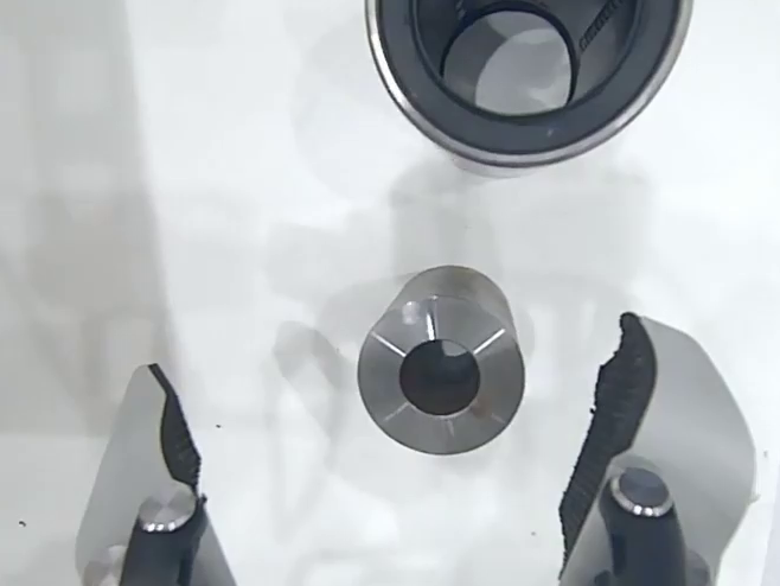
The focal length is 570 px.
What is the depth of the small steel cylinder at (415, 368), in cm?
12.7
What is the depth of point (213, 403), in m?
0.19
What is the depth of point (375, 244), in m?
0.17
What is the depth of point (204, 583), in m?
0.08
